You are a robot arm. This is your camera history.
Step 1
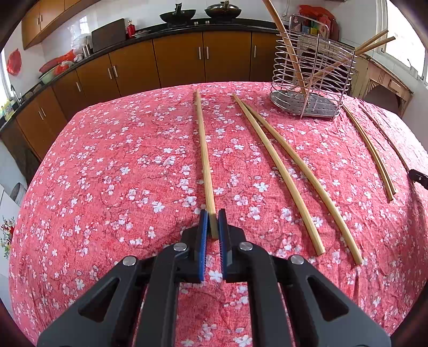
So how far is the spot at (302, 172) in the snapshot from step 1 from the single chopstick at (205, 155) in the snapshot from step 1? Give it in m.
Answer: 0.104 m
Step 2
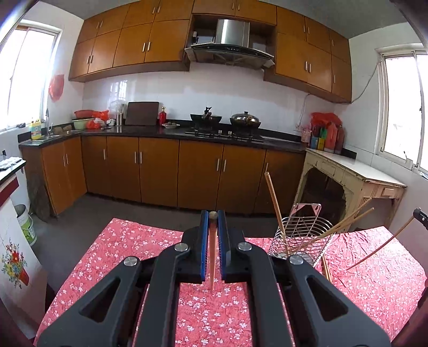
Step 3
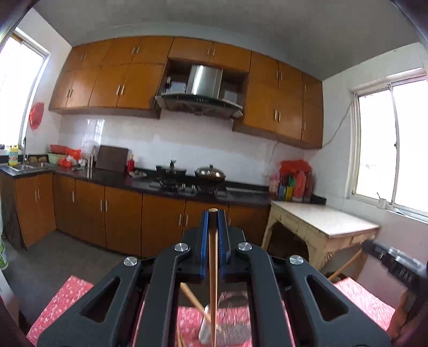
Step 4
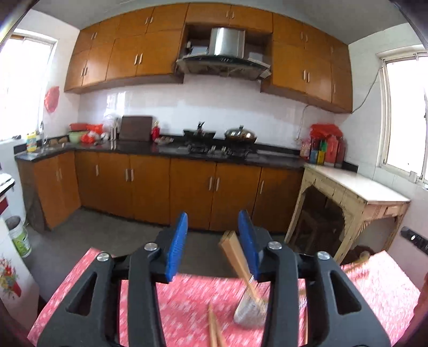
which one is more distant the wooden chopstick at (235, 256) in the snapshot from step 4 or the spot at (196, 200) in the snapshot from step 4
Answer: the spot at (196, 200) in the snapshot from step 4
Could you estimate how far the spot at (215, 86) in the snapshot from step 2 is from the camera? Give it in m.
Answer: 1.684 m
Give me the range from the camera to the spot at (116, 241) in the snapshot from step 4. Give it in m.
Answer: 1.144 m
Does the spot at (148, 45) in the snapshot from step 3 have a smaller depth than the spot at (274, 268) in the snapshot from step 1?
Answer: no
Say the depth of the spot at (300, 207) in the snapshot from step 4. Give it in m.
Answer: 1.304 m
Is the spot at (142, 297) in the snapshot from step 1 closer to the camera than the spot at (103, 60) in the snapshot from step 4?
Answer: yes
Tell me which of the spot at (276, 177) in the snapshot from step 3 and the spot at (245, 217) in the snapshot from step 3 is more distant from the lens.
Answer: the spot at (276, 177) in the snapshot from step 3
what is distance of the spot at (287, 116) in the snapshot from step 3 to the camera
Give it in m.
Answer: 1.619 m
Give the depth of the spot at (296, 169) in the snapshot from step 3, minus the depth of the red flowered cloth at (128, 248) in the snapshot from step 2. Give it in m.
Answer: 1.483 m
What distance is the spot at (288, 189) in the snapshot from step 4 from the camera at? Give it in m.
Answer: 1.363 m
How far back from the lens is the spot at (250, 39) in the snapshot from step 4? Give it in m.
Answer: 1.340 m
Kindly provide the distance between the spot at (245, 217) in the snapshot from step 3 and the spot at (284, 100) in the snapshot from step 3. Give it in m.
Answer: 1.328 m
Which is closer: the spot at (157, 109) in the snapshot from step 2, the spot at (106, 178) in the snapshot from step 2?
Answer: the spot at (106, 178) in the snapshot from step 2
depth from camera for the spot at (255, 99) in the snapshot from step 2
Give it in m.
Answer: 1.739 m
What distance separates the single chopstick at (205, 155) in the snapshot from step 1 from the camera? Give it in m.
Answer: 0.167 m
